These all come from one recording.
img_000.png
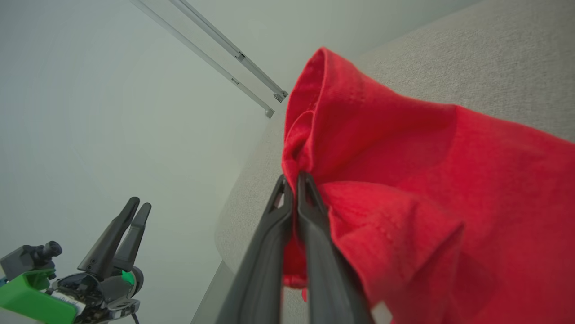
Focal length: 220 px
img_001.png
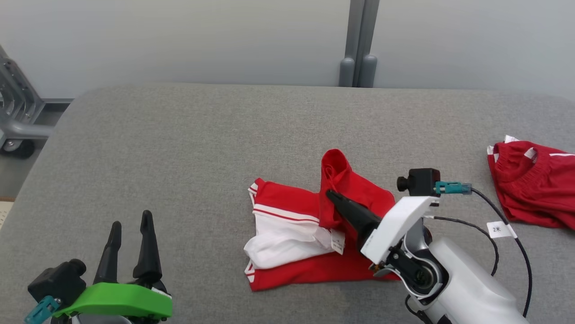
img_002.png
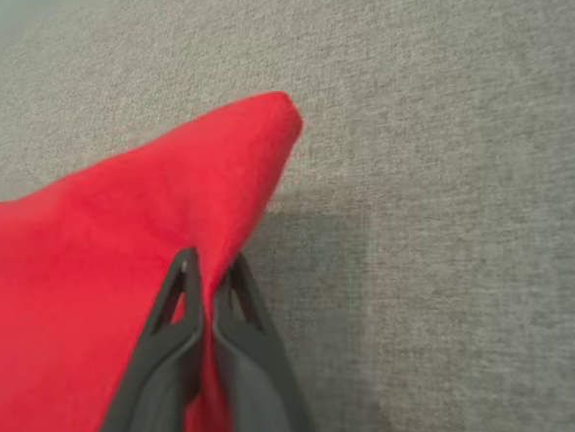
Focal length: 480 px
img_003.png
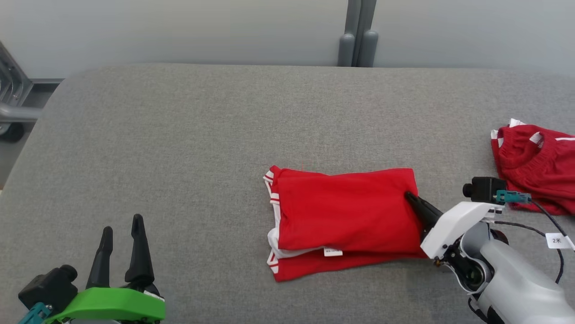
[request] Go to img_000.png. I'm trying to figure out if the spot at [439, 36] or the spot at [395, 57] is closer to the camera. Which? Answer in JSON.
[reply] {"estimate": "spot at [439, 36]"}
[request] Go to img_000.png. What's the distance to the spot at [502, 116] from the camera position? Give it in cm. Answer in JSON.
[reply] {"estimate_cm": 15.8}
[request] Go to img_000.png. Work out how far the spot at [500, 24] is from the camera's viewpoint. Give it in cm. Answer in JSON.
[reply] {"estimate_cm": 20.0}
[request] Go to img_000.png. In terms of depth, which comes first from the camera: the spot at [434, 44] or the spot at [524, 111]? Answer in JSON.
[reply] {"estimate": "spot at [524, 111]"}
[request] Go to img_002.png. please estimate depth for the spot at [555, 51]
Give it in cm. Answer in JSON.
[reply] {"estimate_cm": 15.3}
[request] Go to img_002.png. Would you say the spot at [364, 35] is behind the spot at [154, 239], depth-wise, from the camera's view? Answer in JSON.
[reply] {"estimate": true}
